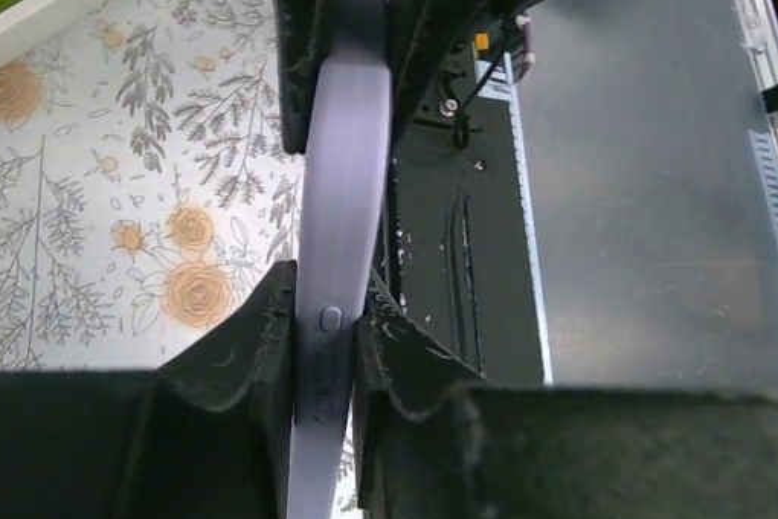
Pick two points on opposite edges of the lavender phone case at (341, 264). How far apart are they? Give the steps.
True size: about 1.2 cm
Edges: (298, 260), (369, 268)
Apparent size = sqrt((369 - 298)^2 + (268 - 260)^2) = 71 px
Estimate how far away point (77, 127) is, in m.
0.368
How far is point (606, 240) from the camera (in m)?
0.519
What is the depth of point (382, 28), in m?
0.109
